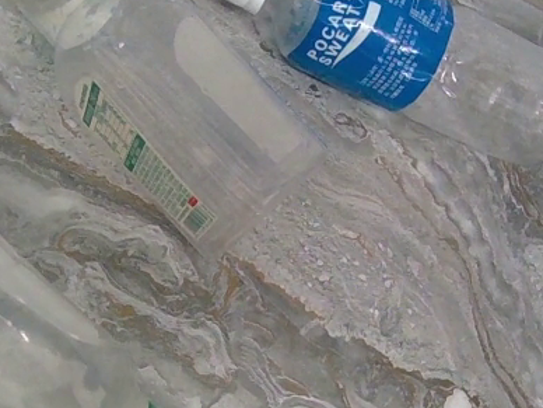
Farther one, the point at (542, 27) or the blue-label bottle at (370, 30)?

The point at (542, 27).

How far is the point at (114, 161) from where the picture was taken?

24.4 centimeters.

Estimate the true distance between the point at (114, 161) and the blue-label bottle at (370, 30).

13.6 centimeters.

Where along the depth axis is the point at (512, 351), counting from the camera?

30.2 centimeters.

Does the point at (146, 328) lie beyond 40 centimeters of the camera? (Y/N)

N.

